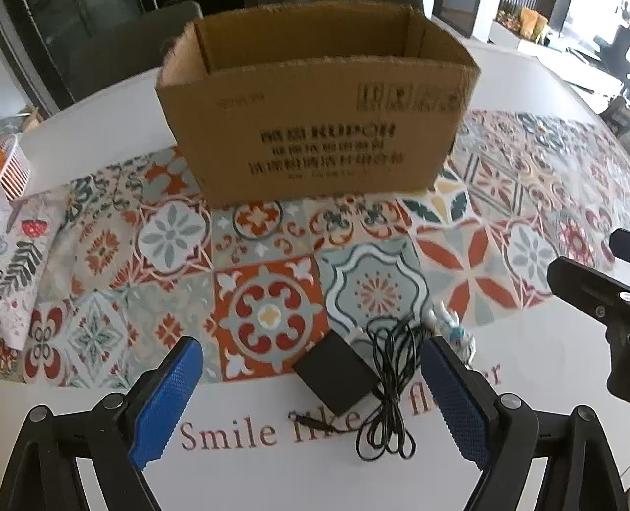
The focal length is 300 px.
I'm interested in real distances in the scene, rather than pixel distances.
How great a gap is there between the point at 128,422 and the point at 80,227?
34.2 centimetres

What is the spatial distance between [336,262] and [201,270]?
12.1cm

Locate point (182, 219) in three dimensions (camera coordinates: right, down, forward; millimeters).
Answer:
(-136, -37, 286)

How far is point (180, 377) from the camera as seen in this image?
91mm

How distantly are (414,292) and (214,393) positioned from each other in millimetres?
185

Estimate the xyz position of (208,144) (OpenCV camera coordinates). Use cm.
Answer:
(-8.1, -8.5, 20.8)

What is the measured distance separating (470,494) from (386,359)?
148mm

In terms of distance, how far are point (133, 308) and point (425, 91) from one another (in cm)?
30.5

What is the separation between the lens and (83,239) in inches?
11.05

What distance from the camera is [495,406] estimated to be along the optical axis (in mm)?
65

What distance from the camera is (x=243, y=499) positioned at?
0.562 feet

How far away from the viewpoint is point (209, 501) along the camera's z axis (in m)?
0.168

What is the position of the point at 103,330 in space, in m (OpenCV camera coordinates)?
(-0.205, 0.072, 0.233)

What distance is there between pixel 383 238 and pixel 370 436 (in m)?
0.170

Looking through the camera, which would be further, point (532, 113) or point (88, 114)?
point (88, 114)

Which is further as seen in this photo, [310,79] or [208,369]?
[208,369]

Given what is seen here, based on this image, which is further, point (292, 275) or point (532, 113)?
point (532, 113)

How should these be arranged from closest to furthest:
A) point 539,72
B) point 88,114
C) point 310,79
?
point 310,79
point 88,114
point 539,72

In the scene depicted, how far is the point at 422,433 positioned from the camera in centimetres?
19.3

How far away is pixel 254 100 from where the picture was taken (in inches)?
7.05

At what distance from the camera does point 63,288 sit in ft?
0.831

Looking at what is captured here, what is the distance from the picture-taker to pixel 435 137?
0.221m

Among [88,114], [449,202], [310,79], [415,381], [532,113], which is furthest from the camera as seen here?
[88,114]
